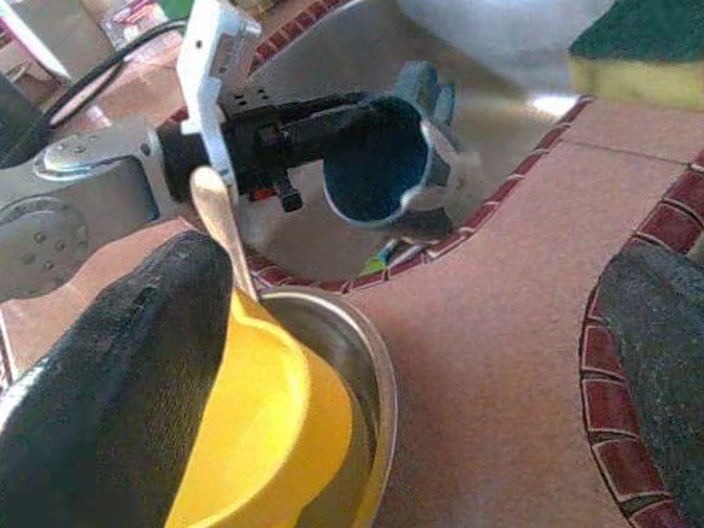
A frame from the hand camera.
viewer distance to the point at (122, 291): 7.5cm
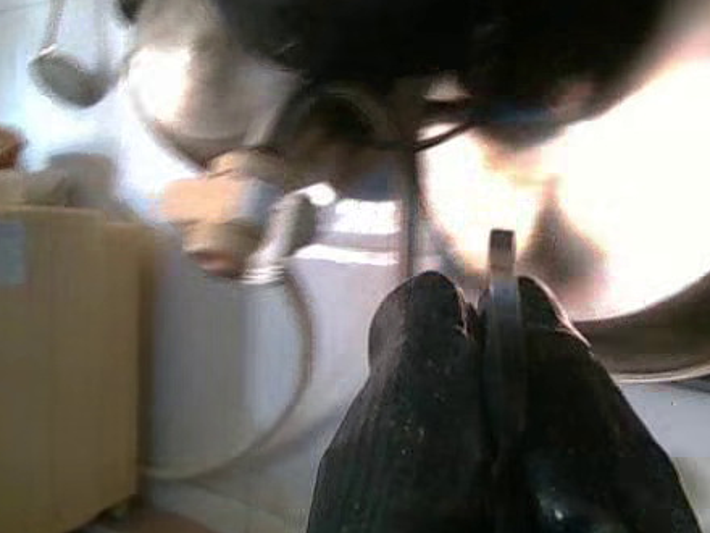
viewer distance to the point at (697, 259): 28.8cm
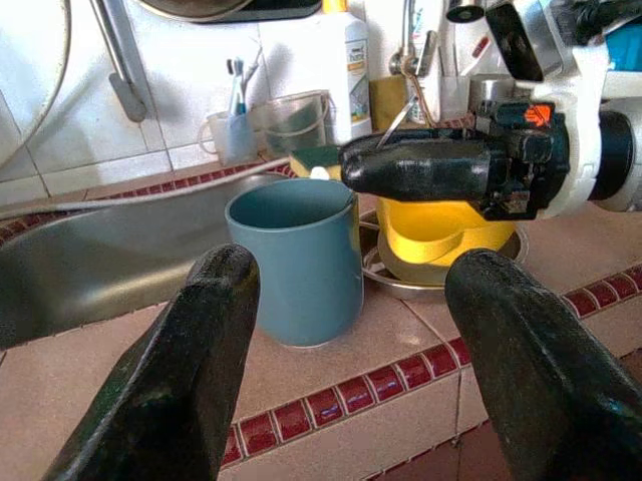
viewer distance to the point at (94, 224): 58.8cm
